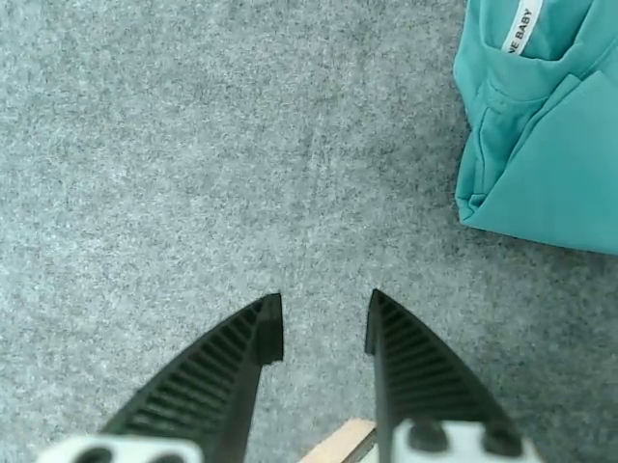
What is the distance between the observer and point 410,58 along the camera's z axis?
9.11 inches

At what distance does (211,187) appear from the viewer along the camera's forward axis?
0.25 meters

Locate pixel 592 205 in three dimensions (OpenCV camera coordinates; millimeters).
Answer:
(135, -12, 206)

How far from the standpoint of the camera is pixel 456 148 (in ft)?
0.76

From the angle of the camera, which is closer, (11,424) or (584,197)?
(584,197)

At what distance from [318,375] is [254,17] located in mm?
203

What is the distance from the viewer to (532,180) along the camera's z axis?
20.4 centimetres

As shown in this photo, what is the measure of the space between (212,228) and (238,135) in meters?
0.06

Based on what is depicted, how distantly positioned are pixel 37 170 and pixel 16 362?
0.12 meters

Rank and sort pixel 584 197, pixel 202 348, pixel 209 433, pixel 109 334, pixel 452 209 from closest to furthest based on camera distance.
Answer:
pixel 209 433, pixel 202 348, pixel 584 197, pixel 452 209, pixel 109 334

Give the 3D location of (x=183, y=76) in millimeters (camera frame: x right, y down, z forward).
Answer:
(-70, -88, 248)

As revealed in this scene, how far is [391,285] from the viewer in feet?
0.79

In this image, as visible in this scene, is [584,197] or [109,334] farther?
[109,334]

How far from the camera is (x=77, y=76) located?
0.844 ft

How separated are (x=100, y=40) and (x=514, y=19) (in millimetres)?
221

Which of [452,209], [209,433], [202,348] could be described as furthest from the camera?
[452,209]

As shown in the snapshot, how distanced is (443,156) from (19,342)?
277mm

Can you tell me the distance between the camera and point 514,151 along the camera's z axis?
20.6cm

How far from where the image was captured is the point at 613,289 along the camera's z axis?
22.7cm

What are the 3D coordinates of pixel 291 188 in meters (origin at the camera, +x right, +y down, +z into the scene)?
(-0.009, -0.024, 0.244)

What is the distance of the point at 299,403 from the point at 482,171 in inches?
6.32

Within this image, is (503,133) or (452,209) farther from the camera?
(452,209)

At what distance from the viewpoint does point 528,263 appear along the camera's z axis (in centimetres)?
23.1
